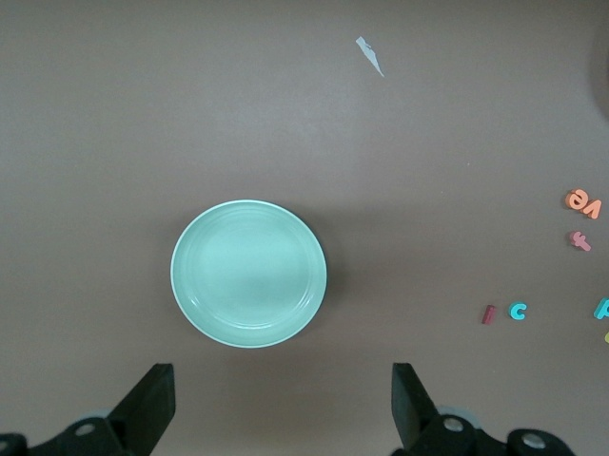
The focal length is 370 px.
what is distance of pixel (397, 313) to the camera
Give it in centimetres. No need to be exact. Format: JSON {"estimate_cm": 51}
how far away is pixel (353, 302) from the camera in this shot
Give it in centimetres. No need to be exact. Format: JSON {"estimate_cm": 51}
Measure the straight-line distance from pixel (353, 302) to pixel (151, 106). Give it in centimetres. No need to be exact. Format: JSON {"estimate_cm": 36}
